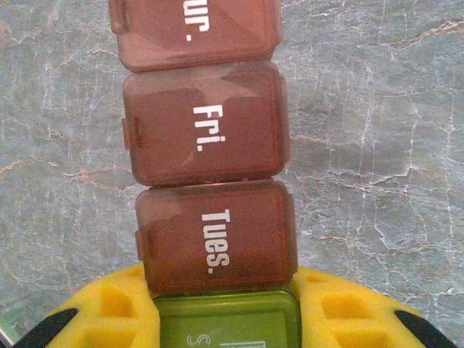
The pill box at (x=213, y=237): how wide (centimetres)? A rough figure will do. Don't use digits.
Three centimetres.
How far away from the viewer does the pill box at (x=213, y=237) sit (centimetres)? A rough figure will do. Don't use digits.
Seven centimetres.
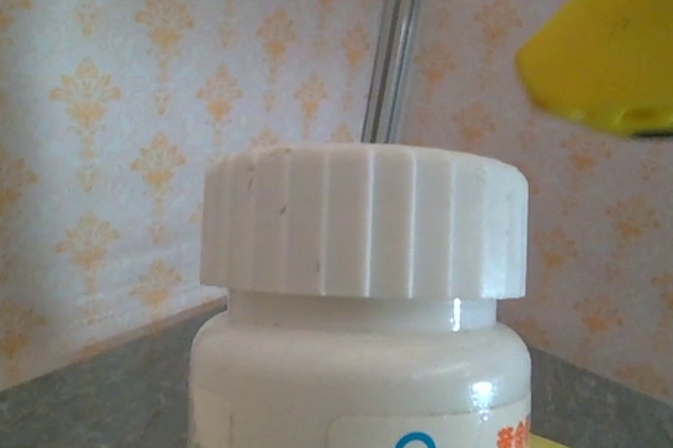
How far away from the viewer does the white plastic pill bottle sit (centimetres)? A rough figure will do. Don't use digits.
Five centimetres.
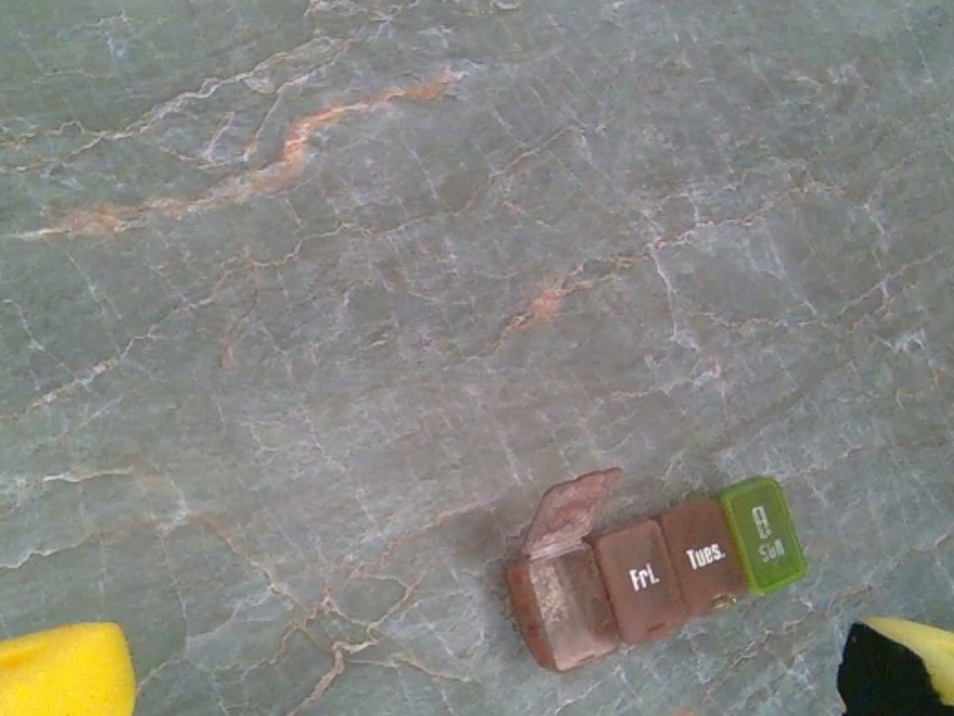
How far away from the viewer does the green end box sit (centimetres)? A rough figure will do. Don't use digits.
Twenty-seven centimetres.
